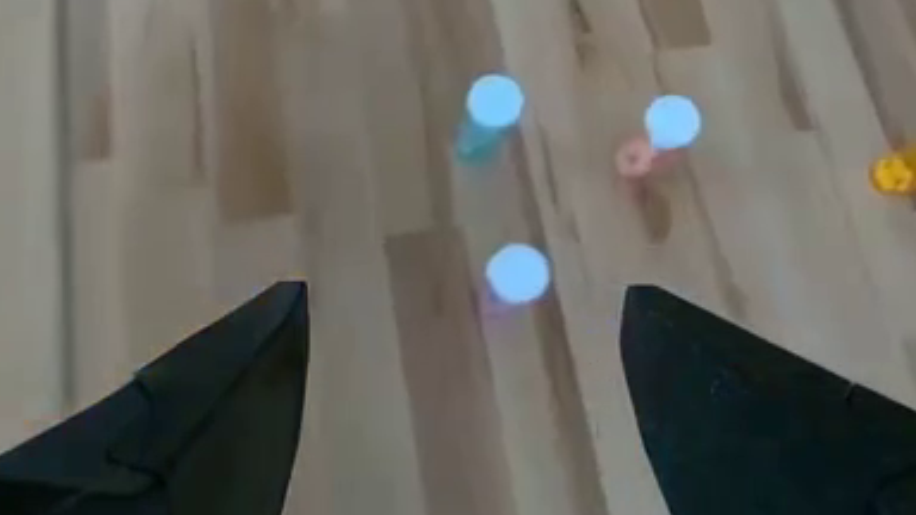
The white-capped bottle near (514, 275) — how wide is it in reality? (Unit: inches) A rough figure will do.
1
